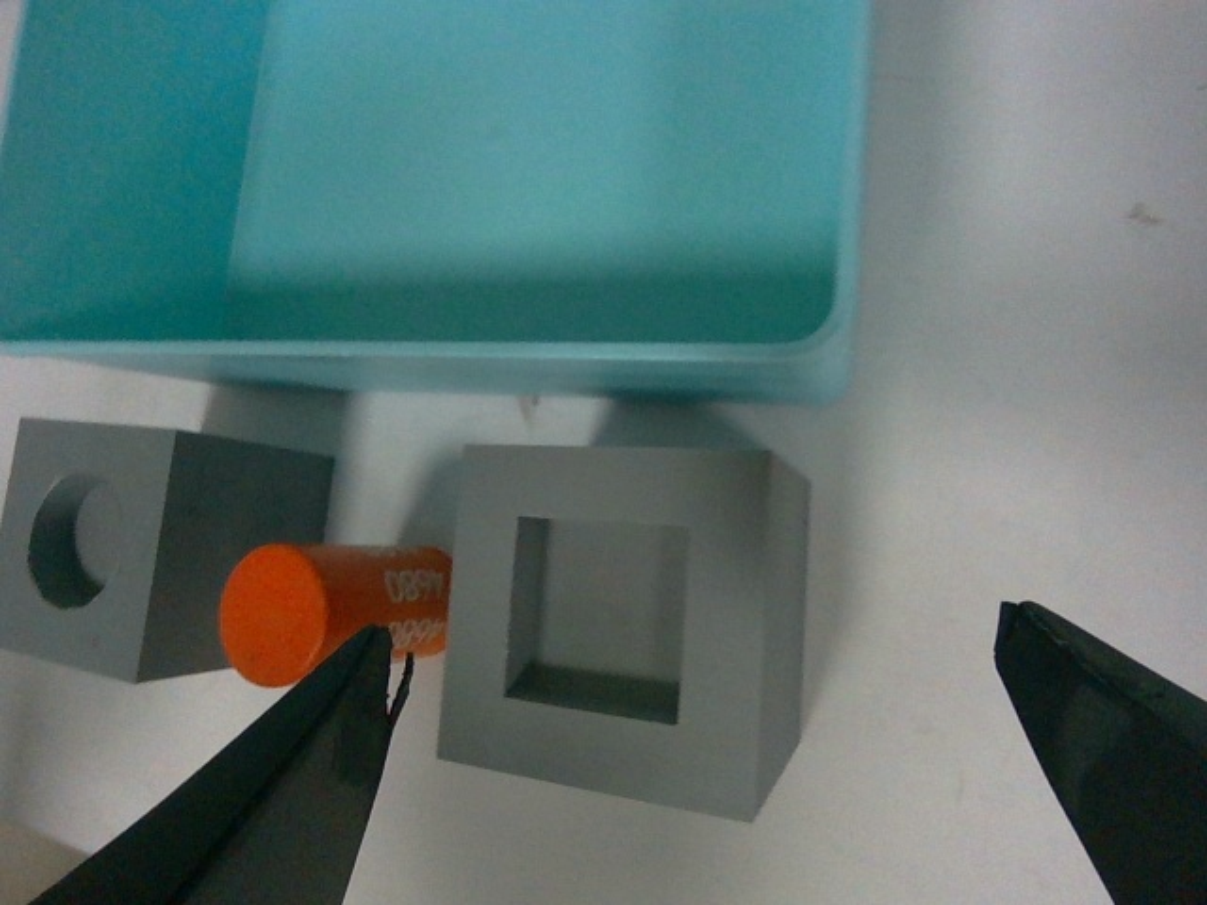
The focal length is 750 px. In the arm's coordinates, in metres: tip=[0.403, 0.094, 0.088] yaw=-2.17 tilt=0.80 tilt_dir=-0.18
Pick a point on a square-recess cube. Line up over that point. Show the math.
Square-recess cube: pixel (623, 738)
Spot straight below the gripper: (779, 620)
Gap right in the image ≈ -0.038 m
Gap up in the image ≈ -0.030 m
Image right, in the arm's axes = (cos(yaw), sin(yaw)) = (cos(-2.17), sin(-2.17)) = (-0.564, -0.826)
Image up, in the arm's axes = (-sin(yaw), cos(yaw)) = (0.826, -0.564)
Move = gap right * image right + gap up * image up = -0.038 * (-0.564, -0.826) + (-0.030) * (0.826, -0.564) = (-0.003, 0.048) m
Goal = tip + move = (0.403, 0.094) + (-0.003, 0.048) = (0.400, 0.142) m
Distance to move = sqrt((-0.003)^2 + 0.048^2) = 0.048 m
Lined up before moving (within 0.02 m)? 0.048 >= 0.02, so no
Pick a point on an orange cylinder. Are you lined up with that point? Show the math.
Orange cylinder: pixel (323, 608)
Spot straight below the gripper: (779, 620)
Gap right in the image ≈ -0.140 m
Gap up in the image ≈ 0.000 m
Image right, in the arm's axes = (cos(yaw), sin(yaw)) = (cos(-2.17), sin(-2.17)) = (-0.564, -0.826)
Image up, in the arm's axes = (-sin(yaw), cos(yaw)) = (0.826, -0.564)
Move = gap right * image right + gap up * image up = -0.140 * (-0.564, -0.826) + 0.000 * (0.826, -0.564) = (0.079, 0.116) m
Goal = tip + move = (0.403, 0.094) + (0.079, 0.116) = (0.482, 0.210) m
Distance to move = sqrt(0.079^2 + 0.116^2) = 0.140 m
Lined up (within 0.02 m)? 0.140 >= 0.02, so no
